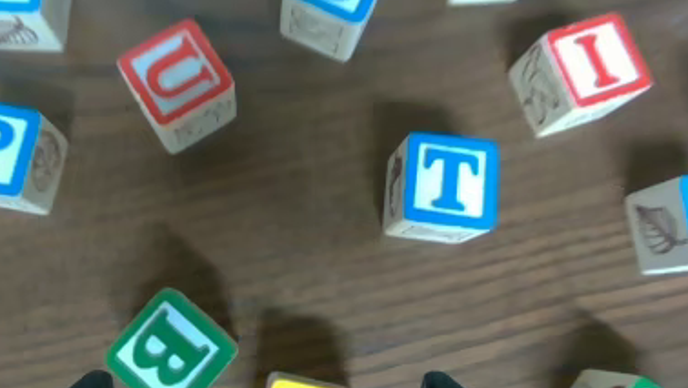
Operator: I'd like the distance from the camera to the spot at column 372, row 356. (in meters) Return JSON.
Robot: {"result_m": 0.21}
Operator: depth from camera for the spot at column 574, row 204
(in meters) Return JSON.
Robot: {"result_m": 0.24}
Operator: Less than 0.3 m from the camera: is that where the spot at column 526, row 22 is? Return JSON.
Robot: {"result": true}
